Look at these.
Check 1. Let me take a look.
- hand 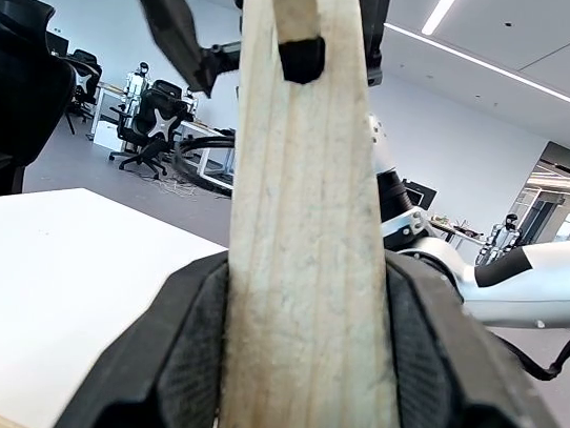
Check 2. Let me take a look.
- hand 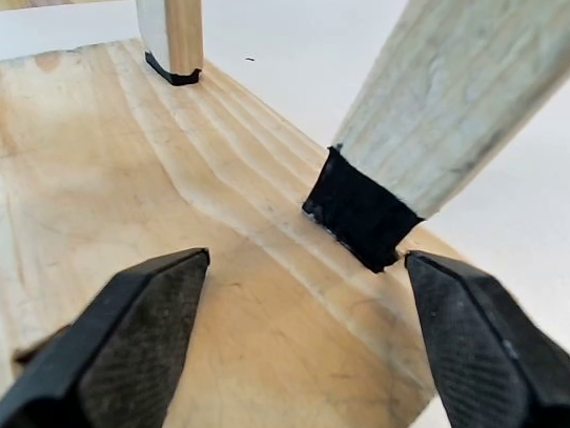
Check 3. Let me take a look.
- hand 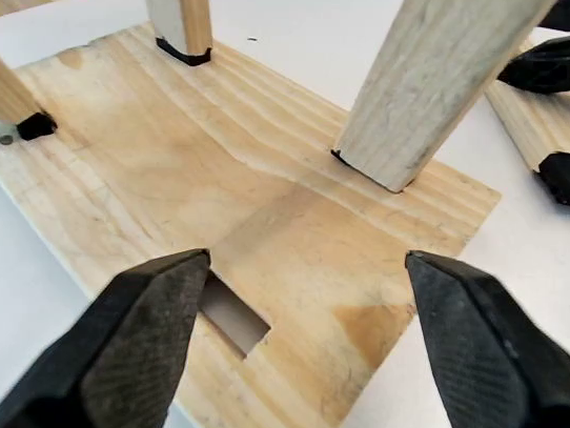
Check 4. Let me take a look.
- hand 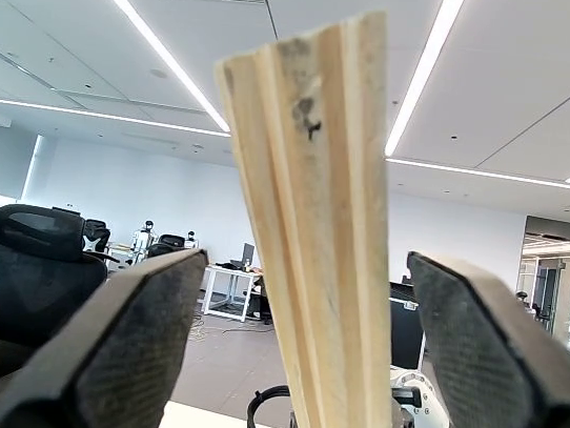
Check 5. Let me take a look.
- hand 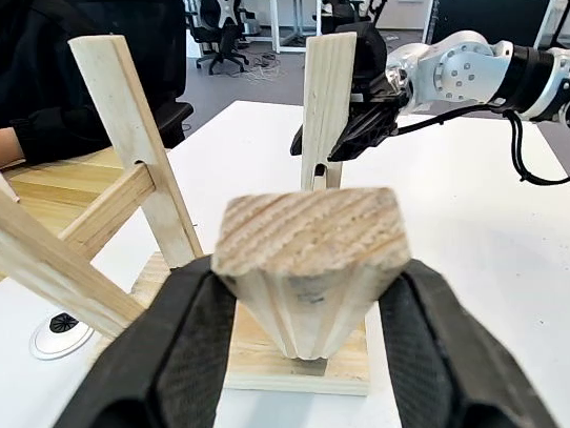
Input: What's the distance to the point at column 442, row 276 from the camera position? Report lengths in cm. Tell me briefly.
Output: Looks like 7.1 cm.
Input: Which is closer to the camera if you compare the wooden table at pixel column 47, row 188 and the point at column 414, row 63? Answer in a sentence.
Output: The point at column 414, row 63 is nearer.
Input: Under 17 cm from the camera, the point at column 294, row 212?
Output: yes
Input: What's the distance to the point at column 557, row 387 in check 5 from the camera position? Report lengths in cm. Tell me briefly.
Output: About 25.1 cm.
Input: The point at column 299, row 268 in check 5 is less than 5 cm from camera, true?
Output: no
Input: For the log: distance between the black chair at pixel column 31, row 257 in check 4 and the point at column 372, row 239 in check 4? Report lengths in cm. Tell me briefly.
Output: Somewhere around 131.7 cm.
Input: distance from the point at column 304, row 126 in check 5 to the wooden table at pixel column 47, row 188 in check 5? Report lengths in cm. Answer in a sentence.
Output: The distance is about 51.6 cm.
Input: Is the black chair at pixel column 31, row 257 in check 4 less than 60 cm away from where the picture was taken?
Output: no
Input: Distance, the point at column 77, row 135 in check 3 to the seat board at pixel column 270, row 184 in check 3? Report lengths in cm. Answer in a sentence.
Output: They're about 9.3 cm apart.
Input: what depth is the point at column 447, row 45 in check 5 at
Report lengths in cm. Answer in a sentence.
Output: I'd say 31.6 cm.
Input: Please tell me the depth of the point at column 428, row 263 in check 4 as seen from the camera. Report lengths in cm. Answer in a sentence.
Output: It's about 8.4 cm away.
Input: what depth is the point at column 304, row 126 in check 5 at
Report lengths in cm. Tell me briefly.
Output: Roughly 26.6 cm from the viewpoint.
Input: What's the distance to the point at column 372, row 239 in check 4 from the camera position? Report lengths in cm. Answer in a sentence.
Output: It's 7.7 cm away.
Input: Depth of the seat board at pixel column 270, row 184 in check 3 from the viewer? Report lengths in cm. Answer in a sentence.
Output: Its depth is about 14.4 cm.
